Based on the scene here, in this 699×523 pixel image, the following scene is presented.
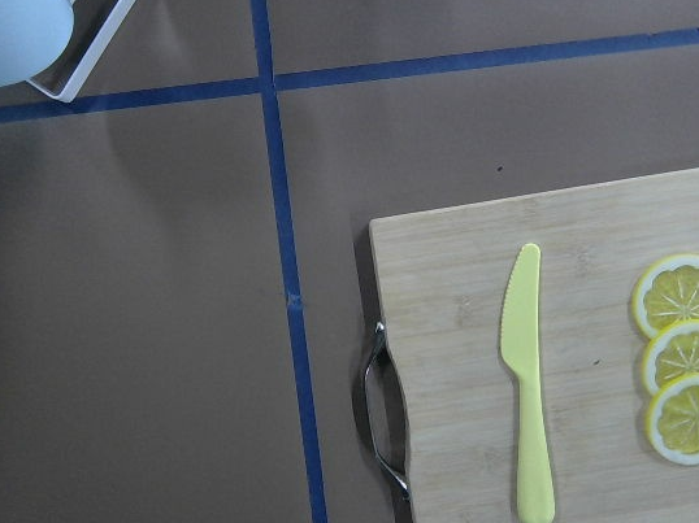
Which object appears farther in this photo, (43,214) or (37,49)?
(43,214)

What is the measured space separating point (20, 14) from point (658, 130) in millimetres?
350

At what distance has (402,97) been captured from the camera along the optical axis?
1.219 ft

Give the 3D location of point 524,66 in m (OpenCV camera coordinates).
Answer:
(0.107, -0.119, 0.369)

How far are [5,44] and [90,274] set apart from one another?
15.3 centimetres

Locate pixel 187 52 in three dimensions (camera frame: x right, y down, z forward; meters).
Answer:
(-0.099, -0.128, 0.372)

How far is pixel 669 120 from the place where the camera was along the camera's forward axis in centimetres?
36.9

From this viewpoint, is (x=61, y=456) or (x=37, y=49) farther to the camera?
(x=61, y=456)

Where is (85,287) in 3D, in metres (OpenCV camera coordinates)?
(-0.165, 0.016, 0.380)

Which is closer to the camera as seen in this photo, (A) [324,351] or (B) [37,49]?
(B) [37,49]

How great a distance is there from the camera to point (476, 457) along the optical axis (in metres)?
0.371

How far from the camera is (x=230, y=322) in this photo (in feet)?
1.246

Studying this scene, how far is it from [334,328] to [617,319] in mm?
173

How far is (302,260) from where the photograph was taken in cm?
37.7

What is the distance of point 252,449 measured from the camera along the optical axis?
383 mm

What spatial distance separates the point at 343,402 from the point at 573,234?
17.6 centimetres

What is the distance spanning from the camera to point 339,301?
378 mm

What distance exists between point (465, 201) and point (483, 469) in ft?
0.544

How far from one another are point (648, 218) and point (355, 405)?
213 mm

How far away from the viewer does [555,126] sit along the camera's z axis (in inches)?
14.59

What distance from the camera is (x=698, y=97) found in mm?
368
